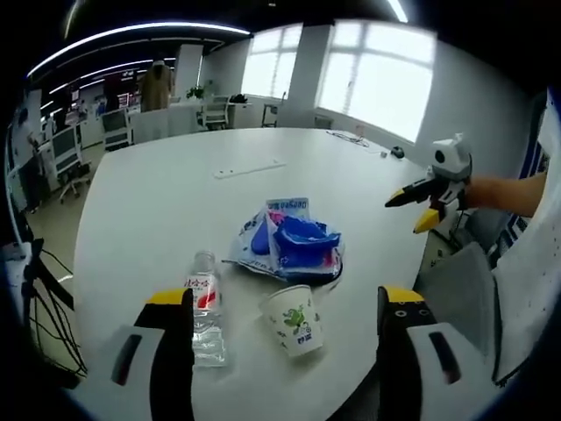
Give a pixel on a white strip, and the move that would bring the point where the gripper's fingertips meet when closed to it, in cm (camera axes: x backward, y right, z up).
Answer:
(250, 167), offset (-49.8, -12.0, 19.2)

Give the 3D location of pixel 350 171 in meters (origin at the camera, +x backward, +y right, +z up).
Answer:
(-0.792, 0.294, 0.170)

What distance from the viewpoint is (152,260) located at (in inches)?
10.04

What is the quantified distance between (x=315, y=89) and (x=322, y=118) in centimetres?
66.8

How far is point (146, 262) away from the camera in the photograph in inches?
9.75

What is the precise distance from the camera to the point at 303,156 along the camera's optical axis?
828mm

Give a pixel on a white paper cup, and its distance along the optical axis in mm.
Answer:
[294,318], 182 mm

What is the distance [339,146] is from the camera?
117.2 cm

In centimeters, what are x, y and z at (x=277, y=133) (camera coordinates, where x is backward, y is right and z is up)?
(-115.3, -5.4, 49.8)

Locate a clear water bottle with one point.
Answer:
(205,307)

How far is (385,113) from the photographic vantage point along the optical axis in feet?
6.681

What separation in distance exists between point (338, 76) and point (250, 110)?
70.08 inches

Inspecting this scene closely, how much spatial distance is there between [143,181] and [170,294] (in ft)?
1.765

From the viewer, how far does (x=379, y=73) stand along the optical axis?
1821 millimetres

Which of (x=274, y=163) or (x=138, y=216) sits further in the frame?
(x=274, y=163)

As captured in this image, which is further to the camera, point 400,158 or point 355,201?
point 400,158

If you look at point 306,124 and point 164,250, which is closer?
point 164,250

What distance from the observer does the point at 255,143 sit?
0.878 meters

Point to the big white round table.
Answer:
(175, 193)

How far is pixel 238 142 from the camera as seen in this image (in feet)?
2.817

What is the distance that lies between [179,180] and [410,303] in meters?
0.578
